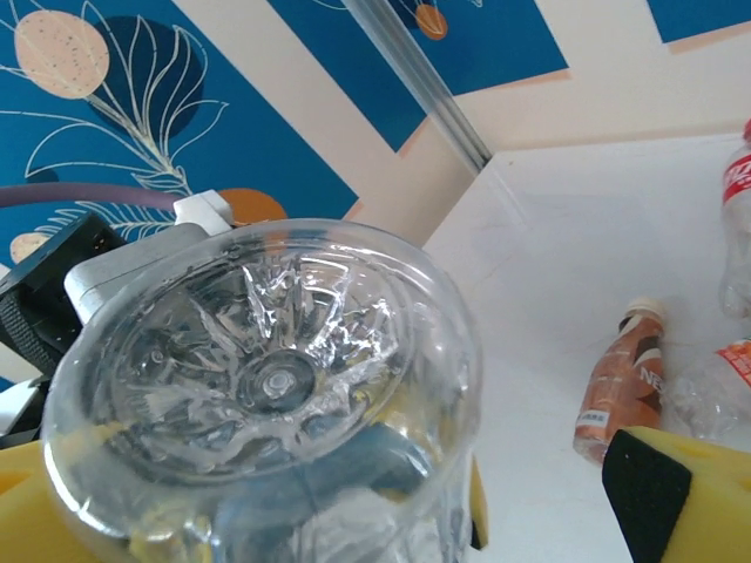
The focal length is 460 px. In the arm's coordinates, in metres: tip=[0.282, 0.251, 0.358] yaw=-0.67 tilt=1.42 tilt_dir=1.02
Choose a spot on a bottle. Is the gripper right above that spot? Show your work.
Bottle: pixel (624, 389)
Spot straight below the gripper: below the image
Gap right in the image ≈ 0.025 m
Gap up in the image ≈ 0.186 m
Image right, in the arm's axes = (cos(yaw), sin(yaw)) = (cos(-0.67), sin(-0.67)) = (0.784, -0.621)
Image up, in the arm's axes = (-sin(yaw), cos(yaw)) = (0.621, 0.784)
Move = gap right × image right + gap up × image up = 0.025 × (0.784, -0.621) + 0.186 × (0.621, 0.784) = (0.135, 0.130) m
Target = tip + move = (0.282, 0.251) + (0.135, 0.130) = (0.417, 0.381) m
Distance to move = √(0.135² + 0.130²) = 0.187 m
Lined up (within 0.02 m)? 0.187 ≥ 0.02, so no
